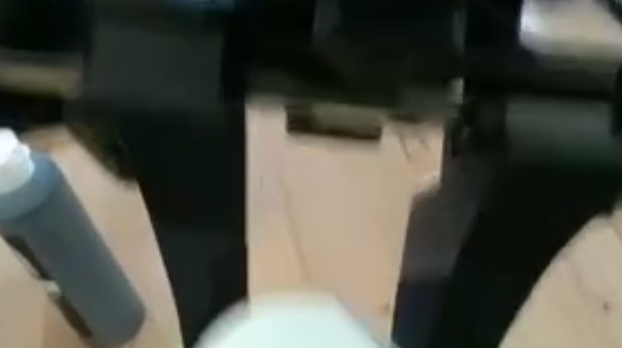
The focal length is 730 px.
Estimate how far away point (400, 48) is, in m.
0.12
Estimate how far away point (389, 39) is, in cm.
11.7
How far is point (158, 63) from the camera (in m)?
0.12
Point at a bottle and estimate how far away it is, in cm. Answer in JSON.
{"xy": [30, 203], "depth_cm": 39.1}
